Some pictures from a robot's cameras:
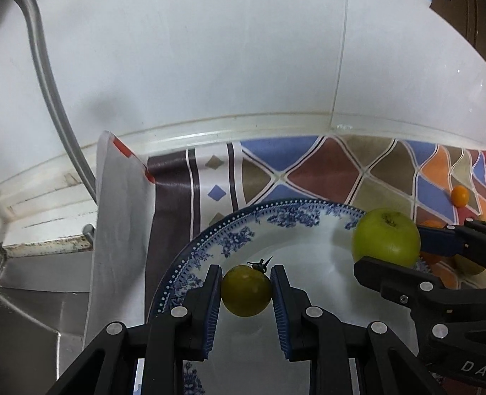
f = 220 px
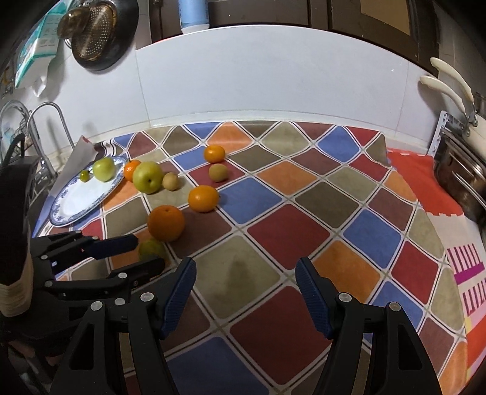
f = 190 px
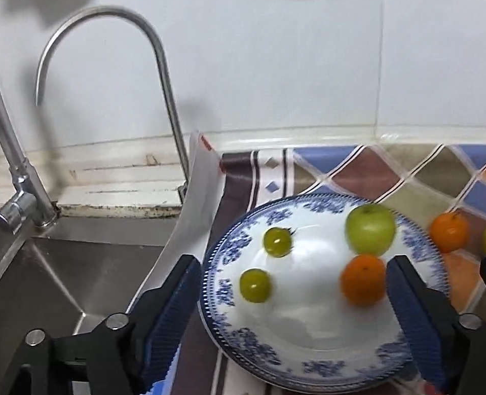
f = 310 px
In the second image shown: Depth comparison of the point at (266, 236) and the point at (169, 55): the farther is the point at (169, 55).
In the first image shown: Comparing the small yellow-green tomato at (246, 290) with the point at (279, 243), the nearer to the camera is the small yellow-green tomato at (246, 290).
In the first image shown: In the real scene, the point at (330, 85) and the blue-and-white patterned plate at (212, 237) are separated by 19 cm, point to point.
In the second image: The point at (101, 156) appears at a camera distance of 40 cm.
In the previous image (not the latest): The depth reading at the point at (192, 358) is 11 cm.
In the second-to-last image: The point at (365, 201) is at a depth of 23 cm.
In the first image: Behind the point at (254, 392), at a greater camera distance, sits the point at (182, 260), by 6 cm.
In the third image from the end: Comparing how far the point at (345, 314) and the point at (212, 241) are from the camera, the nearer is the point at (345, 314).
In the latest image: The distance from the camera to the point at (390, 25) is 29 cm.
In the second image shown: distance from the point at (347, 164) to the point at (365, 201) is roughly 10 cm
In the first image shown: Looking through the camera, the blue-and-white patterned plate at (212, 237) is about 16 cm away.
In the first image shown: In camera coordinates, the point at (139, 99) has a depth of 18 cm.
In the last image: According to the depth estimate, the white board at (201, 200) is 34 cm from the camera.
